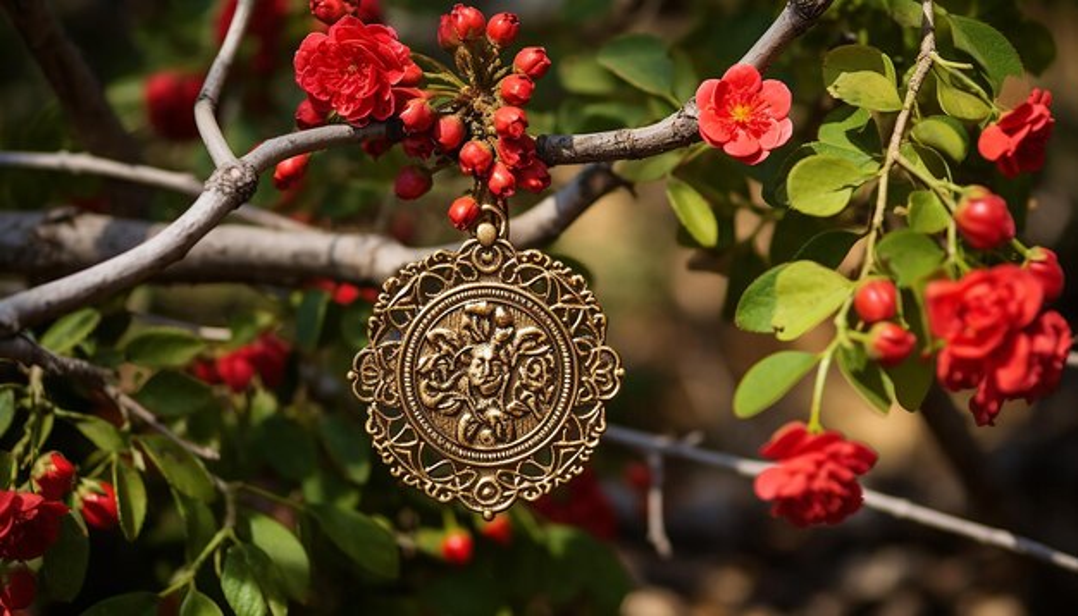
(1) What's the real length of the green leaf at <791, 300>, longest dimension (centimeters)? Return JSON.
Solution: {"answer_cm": 2}
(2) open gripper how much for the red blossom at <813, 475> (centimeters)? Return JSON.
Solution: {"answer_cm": 2}
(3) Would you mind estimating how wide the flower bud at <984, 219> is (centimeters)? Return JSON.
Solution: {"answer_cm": 1}
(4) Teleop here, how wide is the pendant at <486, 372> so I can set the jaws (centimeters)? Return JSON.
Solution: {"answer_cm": 6}
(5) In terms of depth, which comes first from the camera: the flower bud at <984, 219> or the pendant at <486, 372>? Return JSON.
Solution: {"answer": "flower bud"}
